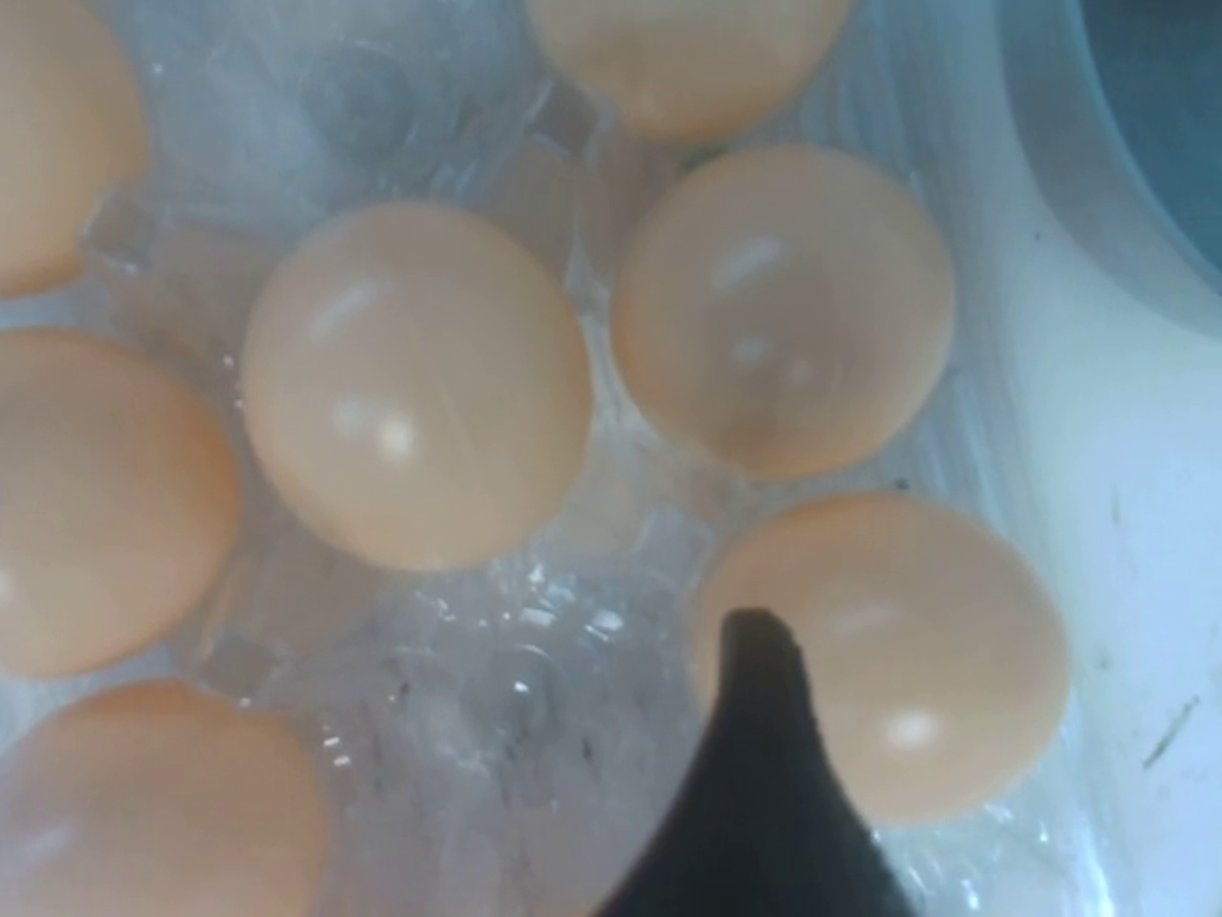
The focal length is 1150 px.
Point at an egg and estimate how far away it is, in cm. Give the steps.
Location: (121, 501)
Edge pixels: (120, 348), (120, 658)
Apparent size = 658 - 348 = 310 px
Physical size: about 3.9 cm
Depth = focal length * physical size / apparent size = 1150 * 3.9 / 310 = 14.5 cm
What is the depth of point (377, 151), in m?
0.167
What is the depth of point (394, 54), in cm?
16.7
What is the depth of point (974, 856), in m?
0.192
